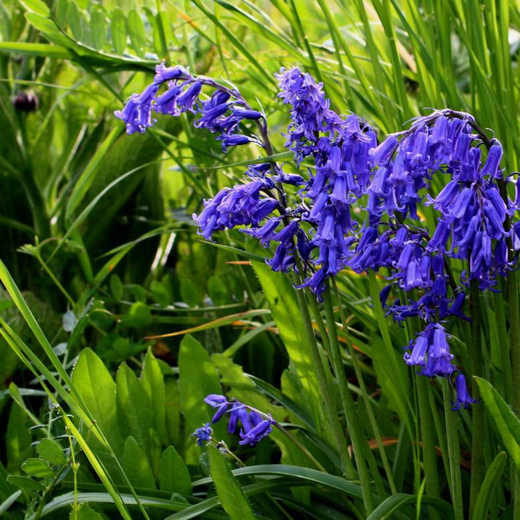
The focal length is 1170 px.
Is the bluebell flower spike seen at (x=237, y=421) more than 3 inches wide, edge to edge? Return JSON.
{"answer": false}
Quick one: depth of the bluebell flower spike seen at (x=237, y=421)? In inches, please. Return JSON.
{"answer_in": 29.8}
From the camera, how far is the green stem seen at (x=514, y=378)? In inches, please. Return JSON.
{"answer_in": 25.4}
